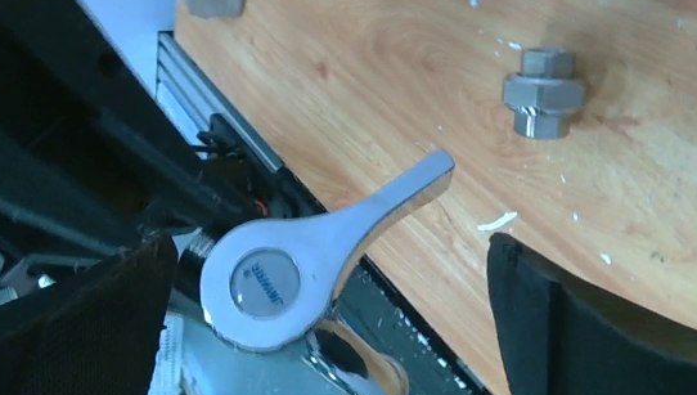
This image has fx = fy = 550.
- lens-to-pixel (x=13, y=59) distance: 16 cm
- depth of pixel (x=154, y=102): 17 cm
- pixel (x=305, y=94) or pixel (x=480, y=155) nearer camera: pixel (x=480, y=155)
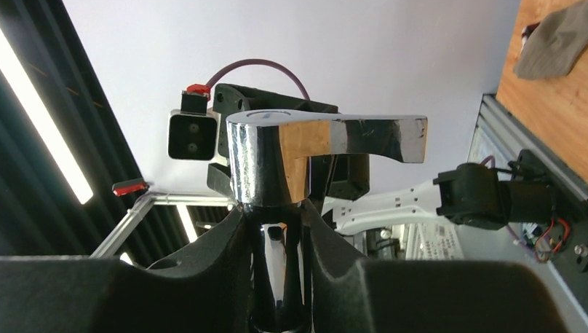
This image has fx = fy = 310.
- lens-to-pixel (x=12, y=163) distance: 161 cm
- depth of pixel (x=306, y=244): 11 cm
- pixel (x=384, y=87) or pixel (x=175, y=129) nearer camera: pixel (x=175, y=129)
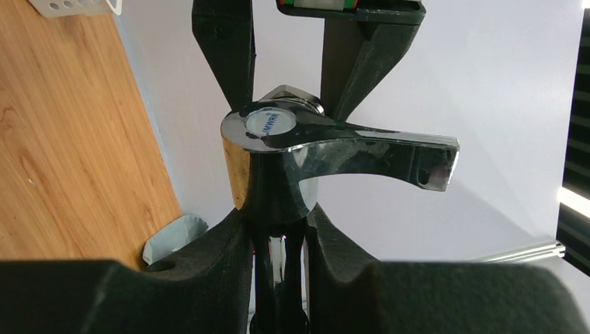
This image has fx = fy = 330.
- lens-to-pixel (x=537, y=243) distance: 93 cm
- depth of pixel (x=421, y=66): 69 cm
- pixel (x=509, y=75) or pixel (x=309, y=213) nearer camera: pixel (x=309, y=213)
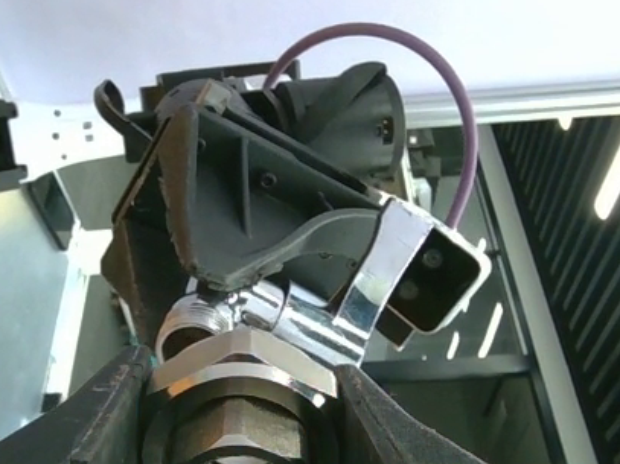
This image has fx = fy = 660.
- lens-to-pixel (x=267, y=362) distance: 12 cm
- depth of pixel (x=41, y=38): 77 cm
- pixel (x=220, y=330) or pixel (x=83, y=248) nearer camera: pixel (x=220, y=330)
